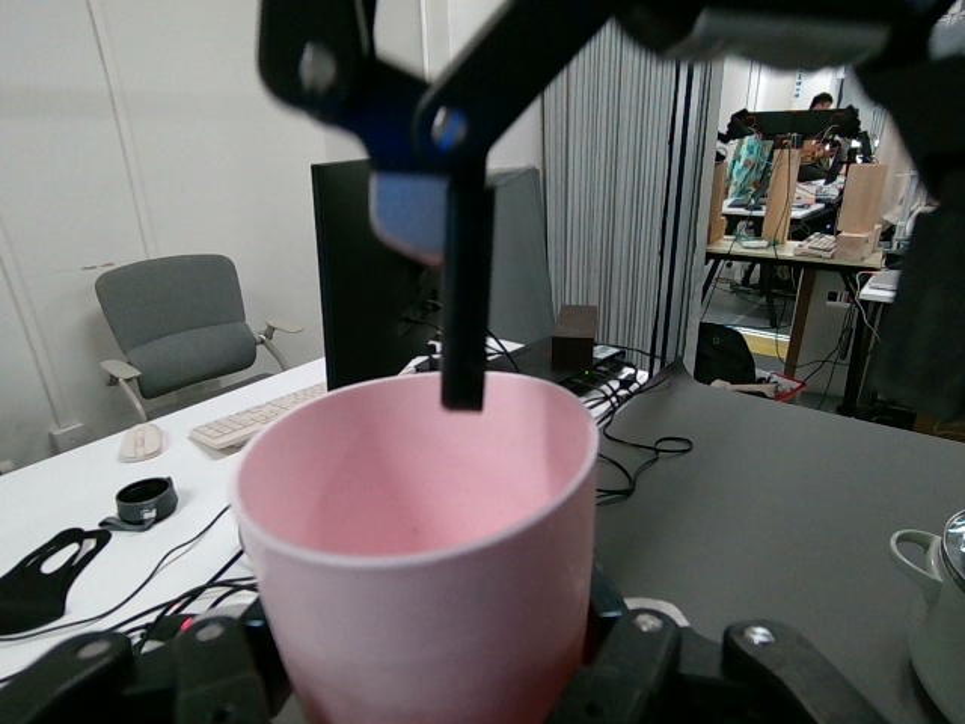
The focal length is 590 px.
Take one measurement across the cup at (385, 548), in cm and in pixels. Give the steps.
Actual size: about 6.0 cm
Endpoints: (245, 548), (593, 548)
Size in the image = 593 - 245 = 348 px
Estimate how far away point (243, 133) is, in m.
2.222
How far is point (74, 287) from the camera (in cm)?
187.6
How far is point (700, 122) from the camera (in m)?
1.084
